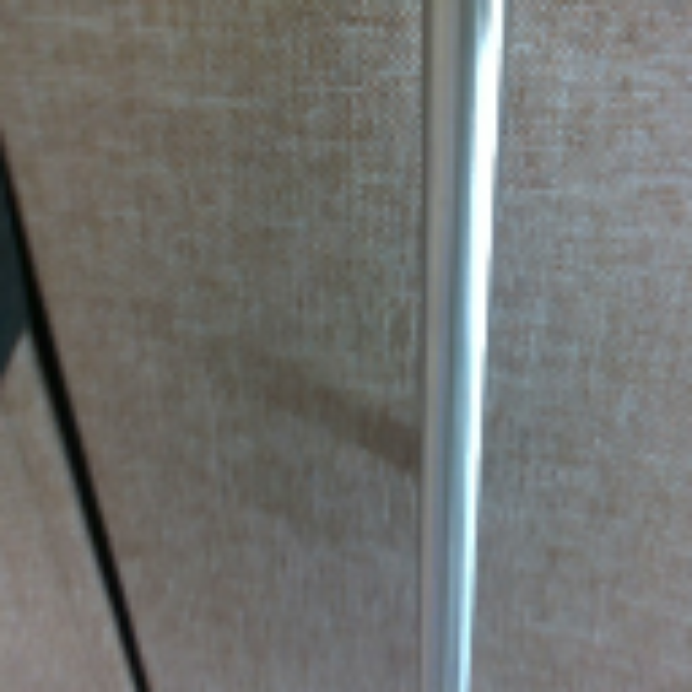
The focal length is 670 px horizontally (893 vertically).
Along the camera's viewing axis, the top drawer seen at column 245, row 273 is 6.2 inches out.
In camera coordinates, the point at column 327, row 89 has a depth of 5.5 inches.
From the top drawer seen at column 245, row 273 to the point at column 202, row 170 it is 0.8 inches.
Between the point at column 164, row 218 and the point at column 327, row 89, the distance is 1.8 inches.
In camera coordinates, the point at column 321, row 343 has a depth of 6.4 inches.
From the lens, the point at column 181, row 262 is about 6.2 inches away.
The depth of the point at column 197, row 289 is 6.3 inches.
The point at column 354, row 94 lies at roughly 5.5 inches from the camera.
